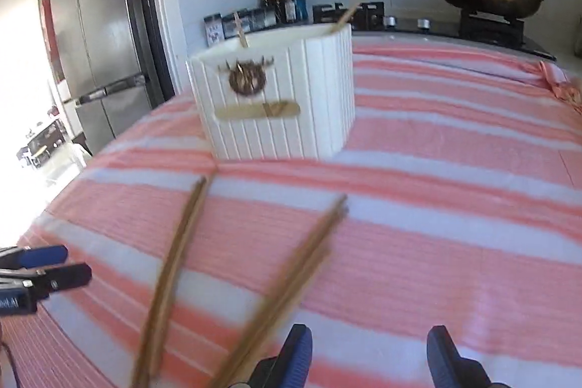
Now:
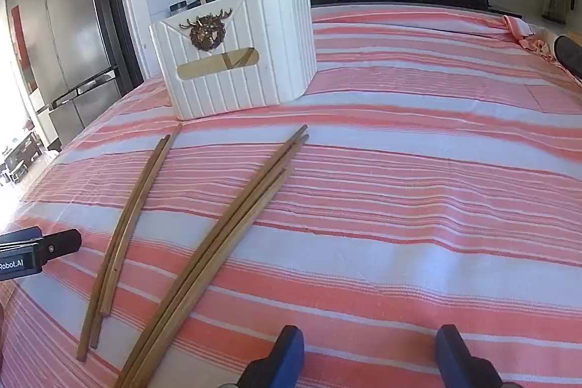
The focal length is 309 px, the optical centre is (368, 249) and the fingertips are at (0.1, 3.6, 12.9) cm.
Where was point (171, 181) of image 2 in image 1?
[211, 239]
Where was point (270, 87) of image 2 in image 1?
[310, 141]
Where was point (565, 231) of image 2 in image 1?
[577, 329]
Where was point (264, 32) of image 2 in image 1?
[306, 87]
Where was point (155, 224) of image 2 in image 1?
[197, 288]
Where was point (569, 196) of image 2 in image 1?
out of view
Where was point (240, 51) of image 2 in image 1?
[281, 102]
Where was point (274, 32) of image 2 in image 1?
[317, 87]
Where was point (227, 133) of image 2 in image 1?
[265, 189]
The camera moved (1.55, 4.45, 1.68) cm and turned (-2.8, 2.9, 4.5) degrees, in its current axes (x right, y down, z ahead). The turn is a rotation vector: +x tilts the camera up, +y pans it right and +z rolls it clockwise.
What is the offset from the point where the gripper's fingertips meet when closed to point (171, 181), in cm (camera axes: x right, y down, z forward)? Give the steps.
Match in image 1: (211, 239)
Lens distortion: too large to triangulate
Estimated depth ≈ 20.4 cm
Right of the camera ≈ -15.5 cm
Down from the camera ≈ -5.4 cm
From the fingertips = (right, down, depth) − fingertips = (-15.5, -5.4, 20.4) − (0.1, 3.6, 12.9) = (-15.6, -9.0, 7.5) cm
Is that point where the fingertips would close? no
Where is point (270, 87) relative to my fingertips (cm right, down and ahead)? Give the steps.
Match in image 1: (310, 141)
Lens distortion: too large to triangulate
Estimated depth ≈ 25.9 cm
Right of the camera ≈ -9.4 cm
Down from the camera ≈ -15.8 cm
From the fingertips = (right, down, depth) − fingertips = (-9.4, -15.8, 25.9) − (0.1, 3.6, 12.9) = (-9.5, -19.4, 13.0) cm
Is that point where the fingertips would close? no
